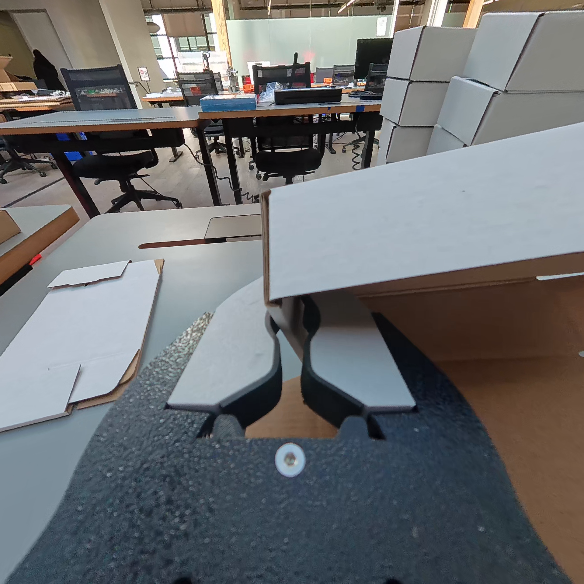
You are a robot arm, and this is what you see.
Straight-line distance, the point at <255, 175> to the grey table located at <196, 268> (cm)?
305.1 centimeters.
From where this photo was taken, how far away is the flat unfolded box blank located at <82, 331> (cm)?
29.6 centimeters.
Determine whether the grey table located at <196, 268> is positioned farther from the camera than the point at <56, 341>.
Yes.
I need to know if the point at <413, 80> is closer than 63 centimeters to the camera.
Yes.
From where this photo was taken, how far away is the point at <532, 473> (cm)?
12.7 centimeters.
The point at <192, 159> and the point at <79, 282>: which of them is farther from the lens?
The point at <192, 159>.
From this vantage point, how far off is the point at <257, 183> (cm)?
286.4 centimeters.
